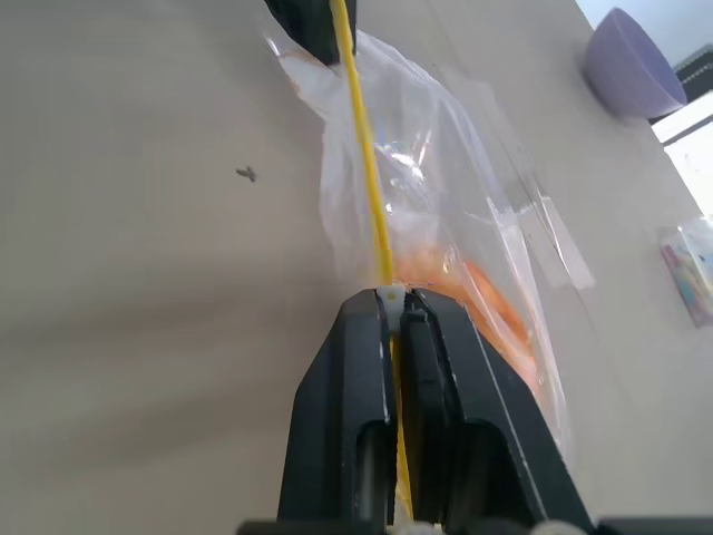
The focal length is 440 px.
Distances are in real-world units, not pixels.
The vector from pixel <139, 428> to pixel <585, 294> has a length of 28.3 centimetres.
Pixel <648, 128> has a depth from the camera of 55.1 centimetres.
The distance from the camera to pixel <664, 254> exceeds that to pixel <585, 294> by 11.3 centimetres.
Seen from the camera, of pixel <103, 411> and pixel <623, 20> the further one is pixel <623, 20>.
